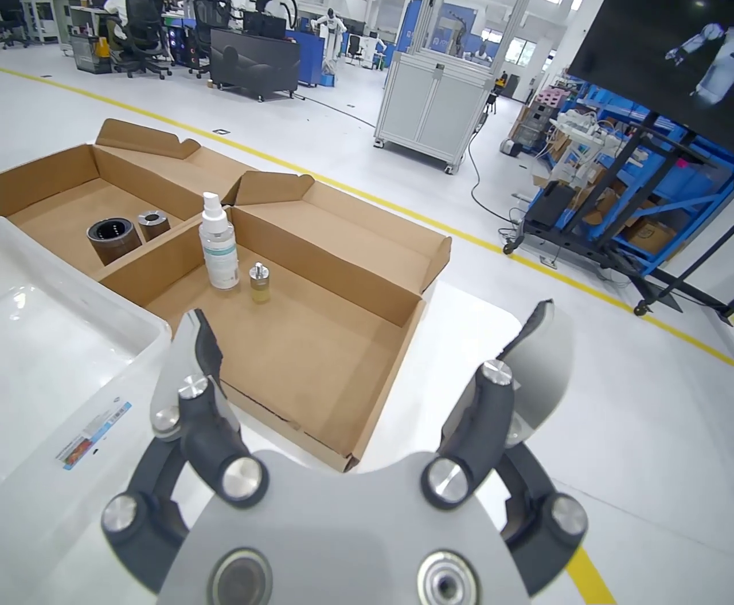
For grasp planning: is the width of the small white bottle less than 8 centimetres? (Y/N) Y
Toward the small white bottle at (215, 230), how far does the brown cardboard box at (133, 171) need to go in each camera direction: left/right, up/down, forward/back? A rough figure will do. 21 centimetres right, 13 centimetres down, 13 centimetres back
